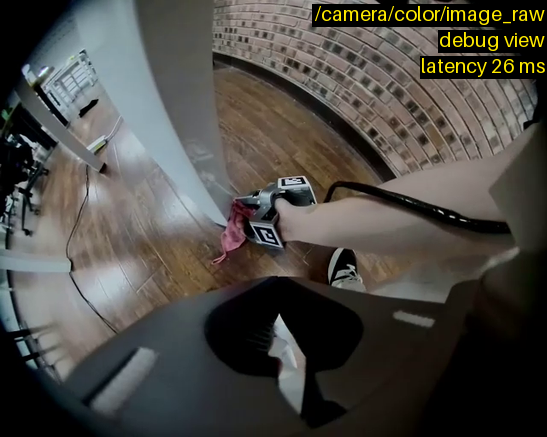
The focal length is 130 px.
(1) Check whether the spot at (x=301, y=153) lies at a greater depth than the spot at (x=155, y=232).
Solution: Yep.
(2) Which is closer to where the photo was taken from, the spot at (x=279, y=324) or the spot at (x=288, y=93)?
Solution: spot at (x=279, y=324)
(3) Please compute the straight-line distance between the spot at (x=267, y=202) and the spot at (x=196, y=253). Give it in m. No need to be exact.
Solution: 0.29
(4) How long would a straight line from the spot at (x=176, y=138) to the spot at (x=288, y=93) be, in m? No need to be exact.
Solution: 0.95
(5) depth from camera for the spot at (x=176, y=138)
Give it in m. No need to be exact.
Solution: 0.07
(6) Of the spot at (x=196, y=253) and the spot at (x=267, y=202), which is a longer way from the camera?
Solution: spot at (x=196, y=253)
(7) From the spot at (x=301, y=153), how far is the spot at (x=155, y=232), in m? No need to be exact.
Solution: 0.64
